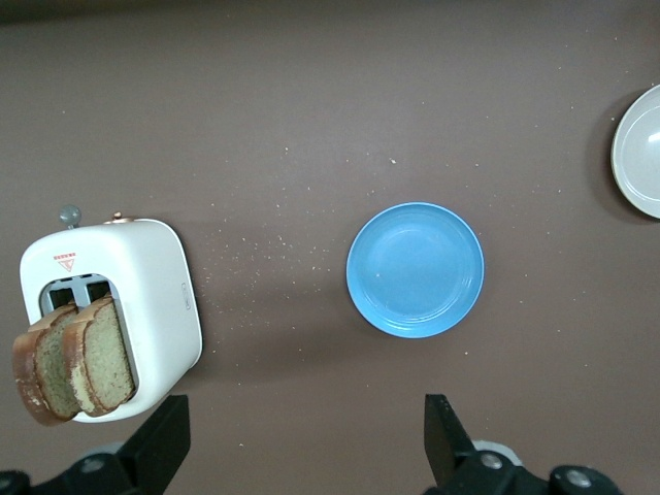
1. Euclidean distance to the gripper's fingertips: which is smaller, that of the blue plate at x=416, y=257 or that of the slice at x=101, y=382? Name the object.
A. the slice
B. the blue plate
A
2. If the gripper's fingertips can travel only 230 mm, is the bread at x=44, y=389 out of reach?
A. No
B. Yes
B
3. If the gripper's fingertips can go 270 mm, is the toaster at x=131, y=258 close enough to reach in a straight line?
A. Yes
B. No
B
